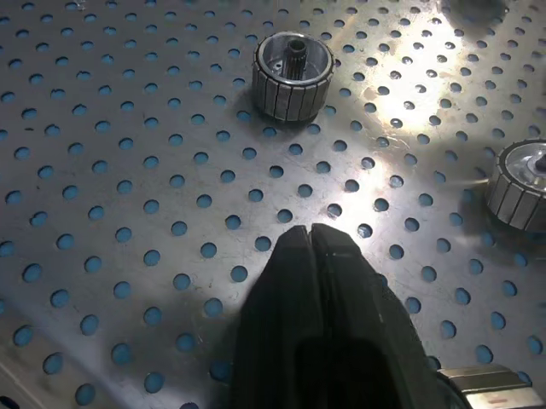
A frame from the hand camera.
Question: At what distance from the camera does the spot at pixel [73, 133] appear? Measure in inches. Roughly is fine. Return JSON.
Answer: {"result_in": 6}

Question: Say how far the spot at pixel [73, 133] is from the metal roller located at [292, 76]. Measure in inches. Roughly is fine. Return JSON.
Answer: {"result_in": 4}

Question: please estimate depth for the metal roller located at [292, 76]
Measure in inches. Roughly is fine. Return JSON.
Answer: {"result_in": 6}

